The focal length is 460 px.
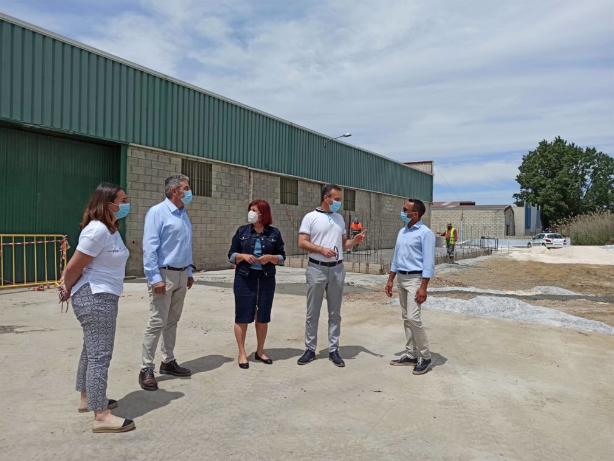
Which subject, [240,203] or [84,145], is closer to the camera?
[84,145]

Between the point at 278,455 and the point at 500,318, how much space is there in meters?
6.08

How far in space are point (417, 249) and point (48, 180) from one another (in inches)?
385

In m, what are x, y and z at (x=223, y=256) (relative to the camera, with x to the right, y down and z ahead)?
(-2.87, 0.89, 15.81)

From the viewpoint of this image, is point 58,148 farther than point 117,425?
Yes

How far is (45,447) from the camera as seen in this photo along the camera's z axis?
3.05 meters

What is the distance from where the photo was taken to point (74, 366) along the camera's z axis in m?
4.81

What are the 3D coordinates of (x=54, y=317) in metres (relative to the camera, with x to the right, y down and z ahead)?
(-3.97, 1.36, 7.25)

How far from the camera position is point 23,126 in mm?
10336

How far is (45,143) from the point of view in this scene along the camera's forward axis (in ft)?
36.3

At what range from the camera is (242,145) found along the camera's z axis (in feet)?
54.1

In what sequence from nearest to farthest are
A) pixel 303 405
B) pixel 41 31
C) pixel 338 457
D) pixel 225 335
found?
1. pixel 338 457
2. pixel 303 405
3. pixel 225 335
4. pixel 41 31

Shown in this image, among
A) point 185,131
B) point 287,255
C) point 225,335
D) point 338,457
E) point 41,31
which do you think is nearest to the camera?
point 338,457

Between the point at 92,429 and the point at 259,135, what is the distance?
14864 millimetres

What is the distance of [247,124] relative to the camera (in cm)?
1672

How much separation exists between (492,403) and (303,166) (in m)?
16.7

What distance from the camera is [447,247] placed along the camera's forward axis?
21.5 m

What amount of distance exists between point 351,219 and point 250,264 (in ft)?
63.7

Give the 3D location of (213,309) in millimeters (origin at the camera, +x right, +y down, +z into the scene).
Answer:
(-1668, 1407, 8242)

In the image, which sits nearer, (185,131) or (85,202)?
(85,202)

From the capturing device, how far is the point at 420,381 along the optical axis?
183 inches

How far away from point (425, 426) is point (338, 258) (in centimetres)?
208

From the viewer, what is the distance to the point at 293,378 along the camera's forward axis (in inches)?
182
